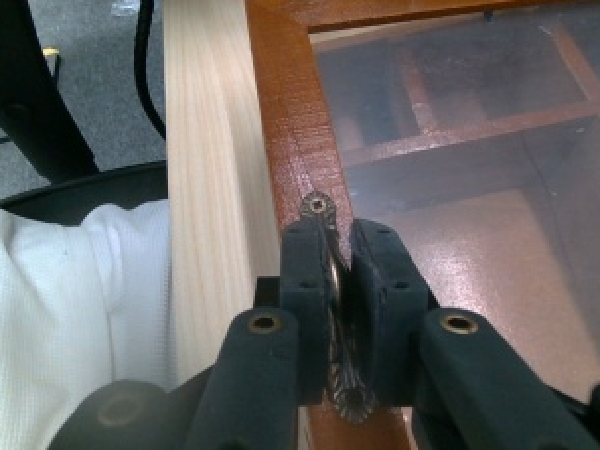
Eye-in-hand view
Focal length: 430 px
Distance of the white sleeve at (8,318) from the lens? It's roughly 243 mm from the lens.
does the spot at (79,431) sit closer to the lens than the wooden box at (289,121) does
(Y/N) Y
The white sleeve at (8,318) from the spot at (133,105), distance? Around 1103 mm.
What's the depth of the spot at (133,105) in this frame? Looks like 1225 mm.
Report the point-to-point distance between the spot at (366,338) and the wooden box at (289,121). Best guess: 106 mm.
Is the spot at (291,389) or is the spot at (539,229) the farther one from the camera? The farther one is the spot at (539,229).
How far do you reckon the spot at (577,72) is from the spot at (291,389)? Around 218 mm, point to point.
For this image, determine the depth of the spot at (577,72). Close to 203 mm.
